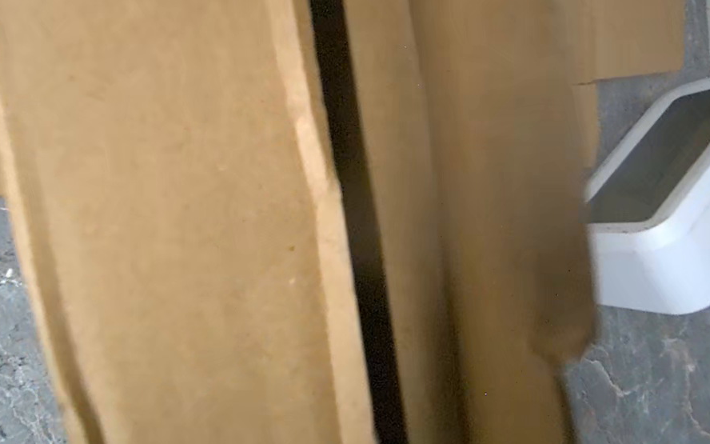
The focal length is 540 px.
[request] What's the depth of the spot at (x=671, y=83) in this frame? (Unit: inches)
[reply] It's roughly 15 in from the lens.
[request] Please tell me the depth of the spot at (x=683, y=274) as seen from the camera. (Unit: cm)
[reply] I'd say 27 cm.
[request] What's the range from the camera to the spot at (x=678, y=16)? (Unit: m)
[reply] I'd estimate 0.34 m.
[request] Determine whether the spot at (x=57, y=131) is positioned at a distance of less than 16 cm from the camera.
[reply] yes
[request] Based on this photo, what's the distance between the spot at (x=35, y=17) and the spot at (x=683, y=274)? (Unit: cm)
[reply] ~28 cm
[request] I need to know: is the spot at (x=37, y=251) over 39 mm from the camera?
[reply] yes
